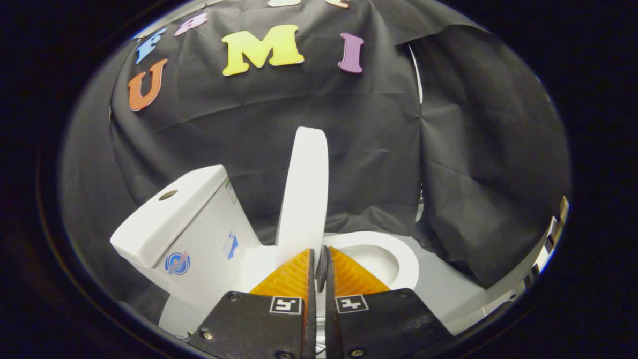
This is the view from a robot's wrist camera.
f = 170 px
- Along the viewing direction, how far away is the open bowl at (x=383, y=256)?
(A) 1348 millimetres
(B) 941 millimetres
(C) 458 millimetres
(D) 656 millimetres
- C
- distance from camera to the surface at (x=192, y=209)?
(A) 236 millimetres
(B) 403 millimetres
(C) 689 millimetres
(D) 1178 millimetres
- A
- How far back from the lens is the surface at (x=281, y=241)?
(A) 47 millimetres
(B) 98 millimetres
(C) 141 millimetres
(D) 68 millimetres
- C
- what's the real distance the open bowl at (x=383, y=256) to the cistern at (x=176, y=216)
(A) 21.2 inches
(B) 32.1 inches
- A
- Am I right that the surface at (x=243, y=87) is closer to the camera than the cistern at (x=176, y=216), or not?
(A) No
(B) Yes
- A
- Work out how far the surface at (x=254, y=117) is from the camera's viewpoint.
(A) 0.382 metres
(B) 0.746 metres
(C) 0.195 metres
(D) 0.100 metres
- B
